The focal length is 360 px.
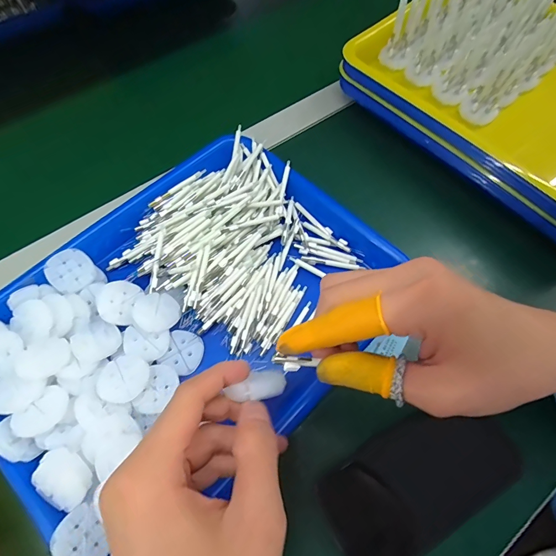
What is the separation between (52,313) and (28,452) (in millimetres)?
100

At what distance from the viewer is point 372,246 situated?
0.33 m

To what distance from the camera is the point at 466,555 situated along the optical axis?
27.3cm

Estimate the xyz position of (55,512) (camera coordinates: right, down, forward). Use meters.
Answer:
(-0.145, 0.153, 0.234)

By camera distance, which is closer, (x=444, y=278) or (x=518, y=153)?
(x=444, y=278)

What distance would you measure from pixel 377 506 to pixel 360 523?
0.04m

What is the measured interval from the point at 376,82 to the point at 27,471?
443mm

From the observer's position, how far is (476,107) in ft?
1.19

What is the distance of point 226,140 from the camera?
14.39 inches

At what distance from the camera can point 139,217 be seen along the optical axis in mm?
335

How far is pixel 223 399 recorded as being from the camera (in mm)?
211

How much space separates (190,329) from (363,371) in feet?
0.53

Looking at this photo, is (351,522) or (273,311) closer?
(273,311)

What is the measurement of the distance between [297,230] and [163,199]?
129 mm

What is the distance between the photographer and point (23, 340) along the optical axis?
0.28 m

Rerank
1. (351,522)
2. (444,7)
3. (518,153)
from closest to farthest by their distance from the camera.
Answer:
(444,7) → (351,522) → (518,153)

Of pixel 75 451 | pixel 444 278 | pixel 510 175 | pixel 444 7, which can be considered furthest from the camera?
pixel 444 7

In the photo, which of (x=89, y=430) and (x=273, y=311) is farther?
(x=273, y=311)

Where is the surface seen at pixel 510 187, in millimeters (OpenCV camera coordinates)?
(213, -83, 329)

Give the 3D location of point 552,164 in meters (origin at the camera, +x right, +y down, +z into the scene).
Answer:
(0.403, -0.167, 0.528)

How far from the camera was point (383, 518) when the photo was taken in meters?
0.49

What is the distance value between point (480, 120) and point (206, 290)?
32.5cm

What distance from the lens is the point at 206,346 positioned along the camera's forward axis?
0.30 m
